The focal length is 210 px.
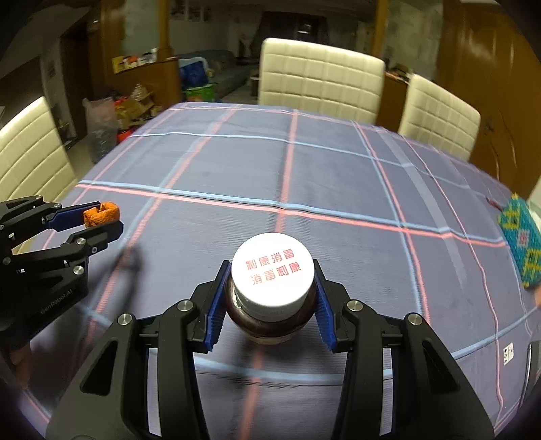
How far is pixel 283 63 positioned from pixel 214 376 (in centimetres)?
71.8

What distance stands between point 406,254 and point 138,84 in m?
2.66

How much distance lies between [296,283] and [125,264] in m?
0.18

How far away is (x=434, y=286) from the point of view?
0.553 ft

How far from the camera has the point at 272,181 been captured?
26.8cm

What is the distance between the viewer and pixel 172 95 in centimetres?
179.4

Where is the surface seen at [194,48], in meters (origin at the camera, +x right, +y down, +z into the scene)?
(-1.498, -3.319, 2.916)

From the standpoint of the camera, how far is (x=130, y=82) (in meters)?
1.60

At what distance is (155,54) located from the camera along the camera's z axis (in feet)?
4.78

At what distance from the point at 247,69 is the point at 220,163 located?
4.89 m

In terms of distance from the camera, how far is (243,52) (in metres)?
4.40

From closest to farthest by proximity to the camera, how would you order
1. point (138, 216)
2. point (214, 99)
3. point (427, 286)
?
point (427, 286), point (138, 216), point (214, 99)

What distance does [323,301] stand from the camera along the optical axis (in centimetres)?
7.9

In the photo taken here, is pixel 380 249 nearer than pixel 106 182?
Yes

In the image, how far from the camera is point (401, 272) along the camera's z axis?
0.596ft

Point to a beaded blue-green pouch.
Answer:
(522, 240)

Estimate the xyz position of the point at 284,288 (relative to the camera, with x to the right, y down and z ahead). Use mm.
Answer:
(5, 24, 67)

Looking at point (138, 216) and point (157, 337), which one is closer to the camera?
point (157, 337)
